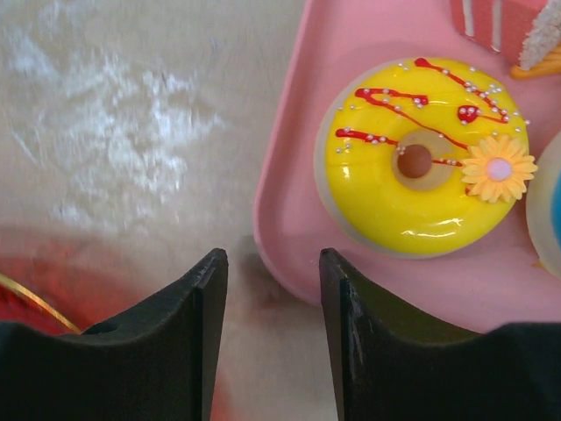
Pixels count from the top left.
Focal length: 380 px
Input: Sliding the camera sideways to get the pink tray at (479, 287) out of the shot quickest, which way should it move, left or right?
(A) right (B) left
Output: B
Input: Does a leftward nudge carry the yellow doughnut toward the centre or away from the centre of the image?
(A) away from the centre (B) toward the centre
Output: B
Input: To push the yellow doughnut out of the shot without it ever being centred, should the camera turn right or left?
(A) right (B) left
Output: B
